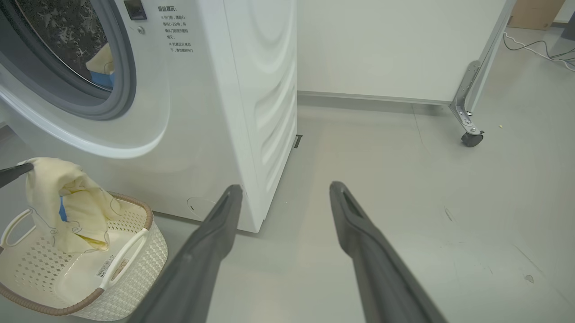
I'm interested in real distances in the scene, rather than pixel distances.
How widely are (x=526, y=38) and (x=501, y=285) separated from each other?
6.575 ft

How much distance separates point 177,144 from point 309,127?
571 mm

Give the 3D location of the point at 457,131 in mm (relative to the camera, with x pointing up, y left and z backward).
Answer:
(118, -623, -825)

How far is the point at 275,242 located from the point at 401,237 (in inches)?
12.02

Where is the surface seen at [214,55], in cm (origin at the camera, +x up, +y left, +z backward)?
(12.4, 8.8, -25.4)

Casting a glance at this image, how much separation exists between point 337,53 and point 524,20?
1.967 m

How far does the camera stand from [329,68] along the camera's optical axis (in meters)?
0.841

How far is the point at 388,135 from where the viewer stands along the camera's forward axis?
81.6 centimetres

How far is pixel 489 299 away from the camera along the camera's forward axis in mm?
436

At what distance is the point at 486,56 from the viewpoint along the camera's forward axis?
28.99 inches

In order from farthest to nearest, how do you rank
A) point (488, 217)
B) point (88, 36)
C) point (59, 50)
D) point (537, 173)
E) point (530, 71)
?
point (530, 71) → point (537, 173) → point (488, 217) → point (88, 36) → point (59, 50)

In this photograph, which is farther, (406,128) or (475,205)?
(406,128)

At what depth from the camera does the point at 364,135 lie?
32.32 inches

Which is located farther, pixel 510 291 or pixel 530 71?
pixel 530 71

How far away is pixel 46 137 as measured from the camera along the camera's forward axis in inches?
18.17

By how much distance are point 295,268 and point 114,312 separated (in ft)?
1.152

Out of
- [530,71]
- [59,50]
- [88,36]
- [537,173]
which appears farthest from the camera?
[530,71]

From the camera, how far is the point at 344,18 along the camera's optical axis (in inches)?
28.41

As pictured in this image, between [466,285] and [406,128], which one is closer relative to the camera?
[466,285]

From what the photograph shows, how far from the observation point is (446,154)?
2.424 ft

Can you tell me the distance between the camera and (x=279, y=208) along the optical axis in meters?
0.611

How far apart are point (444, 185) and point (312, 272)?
465 millimetres

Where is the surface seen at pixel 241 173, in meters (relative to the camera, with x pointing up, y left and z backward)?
(-0.020, 0.085, -0.388)
